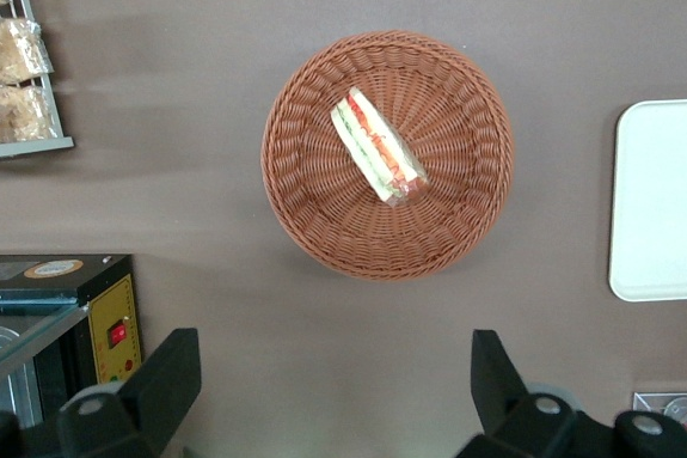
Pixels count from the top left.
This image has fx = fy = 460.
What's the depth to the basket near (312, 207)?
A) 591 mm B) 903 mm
A)
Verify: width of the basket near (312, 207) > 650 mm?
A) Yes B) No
B)
